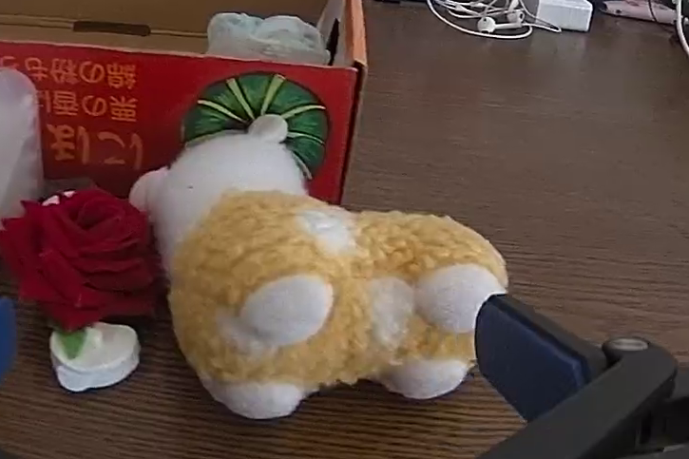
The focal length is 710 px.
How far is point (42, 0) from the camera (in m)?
0.507
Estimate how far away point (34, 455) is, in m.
0.182
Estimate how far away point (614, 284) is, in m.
0.268
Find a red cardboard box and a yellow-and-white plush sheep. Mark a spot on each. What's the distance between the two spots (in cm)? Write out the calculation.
Red cardboard box: at (105, 23), depth ≈ 50.8 cm
Yellow-and-white plush sheep: at (291, 293), depth ≈ 17.5 cm
Offset across the image ≈ 16.6 cm
Depth offset = 50.8 - 17.5 = 33.3 cm
Straight-line distance = √(offset across the image² + depth offset²) = √(16.6² + 33.3²) = 37.2 cm
